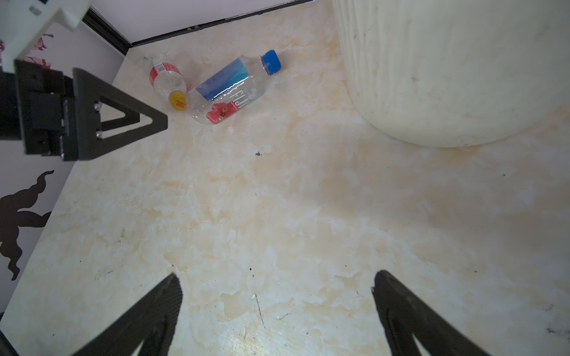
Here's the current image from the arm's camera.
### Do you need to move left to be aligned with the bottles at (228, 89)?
Yes

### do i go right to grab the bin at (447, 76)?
Yes

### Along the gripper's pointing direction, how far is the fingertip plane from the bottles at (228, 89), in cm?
28.3 cm

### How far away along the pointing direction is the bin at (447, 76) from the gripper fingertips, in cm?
8.4 cm

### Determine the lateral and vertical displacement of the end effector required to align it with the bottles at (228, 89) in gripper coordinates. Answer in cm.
8.4 cm left, 5.4 cm up

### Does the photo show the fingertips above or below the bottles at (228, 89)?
Below

